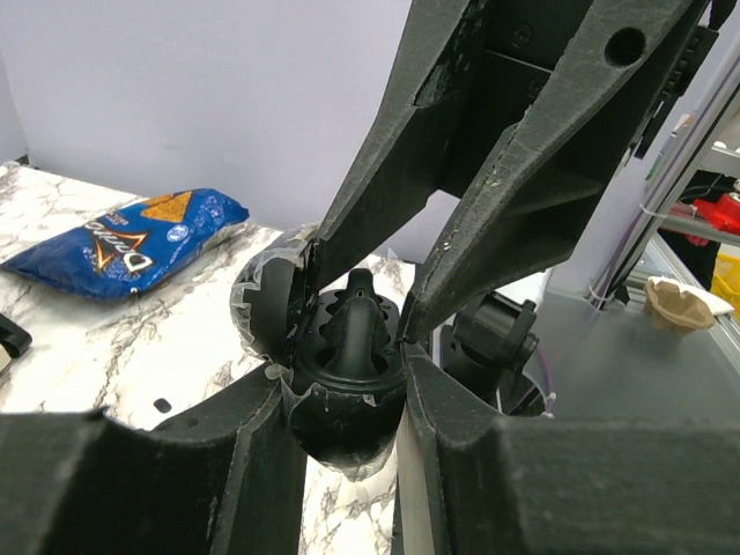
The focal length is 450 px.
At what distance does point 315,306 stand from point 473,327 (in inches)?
15.56

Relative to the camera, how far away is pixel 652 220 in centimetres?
69.7

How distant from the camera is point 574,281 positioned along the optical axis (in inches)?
31.57

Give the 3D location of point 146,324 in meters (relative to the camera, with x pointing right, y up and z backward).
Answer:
(-0.273, -0.050, -0.542)

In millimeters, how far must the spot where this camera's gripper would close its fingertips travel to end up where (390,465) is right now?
358

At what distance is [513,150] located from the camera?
103 mm

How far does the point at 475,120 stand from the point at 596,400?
1.844ft

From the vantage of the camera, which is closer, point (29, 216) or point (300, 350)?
point (300, 350)

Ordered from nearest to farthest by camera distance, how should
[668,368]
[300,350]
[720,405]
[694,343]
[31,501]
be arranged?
[31,501] < [300,350] < [720,405] < [668,368] < [694,343]

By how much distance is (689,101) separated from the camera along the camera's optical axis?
0.624m

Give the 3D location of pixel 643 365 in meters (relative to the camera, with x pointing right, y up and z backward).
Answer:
(0.412, -0.126, -0.683)

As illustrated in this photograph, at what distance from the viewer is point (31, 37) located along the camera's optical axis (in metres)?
0.683

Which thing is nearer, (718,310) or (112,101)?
(112,101)

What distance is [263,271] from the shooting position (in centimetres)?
7.8

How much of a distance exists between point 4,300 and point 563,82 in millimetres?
638

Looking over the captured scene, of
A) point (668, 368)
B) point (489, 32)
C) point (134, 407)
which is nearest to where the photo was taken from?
point (489, 32)

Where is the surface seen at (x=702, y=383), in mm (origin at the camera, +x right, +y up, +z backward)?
(500, -152, -680)

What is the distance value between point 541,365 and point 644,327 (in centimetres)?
26.7

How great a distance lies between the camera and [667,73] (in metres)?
0.116

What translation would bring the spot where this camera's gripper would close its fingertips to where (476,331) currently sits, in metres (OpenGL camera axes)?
(0.116, -0.032, -0.330)

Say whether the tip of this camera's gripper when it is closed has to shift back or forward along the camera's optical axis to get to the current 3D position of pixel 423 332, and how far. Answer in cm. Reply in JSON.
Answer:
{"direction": "back", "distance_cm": 4.7}

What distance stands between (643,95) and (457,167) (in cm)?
6.1

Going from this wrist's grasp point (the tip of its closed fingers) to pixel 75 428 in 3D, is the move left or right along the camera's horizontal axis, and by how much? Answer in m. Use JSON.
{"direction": "left", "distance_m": 0.016}

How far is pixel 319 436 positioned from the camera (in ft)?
0.267

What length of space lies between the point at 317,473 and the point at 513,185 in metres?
0.407

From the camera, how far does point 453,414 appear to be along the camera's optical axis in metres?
0.081

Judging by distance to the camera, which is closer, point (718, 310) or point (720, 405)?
point (720, 405)
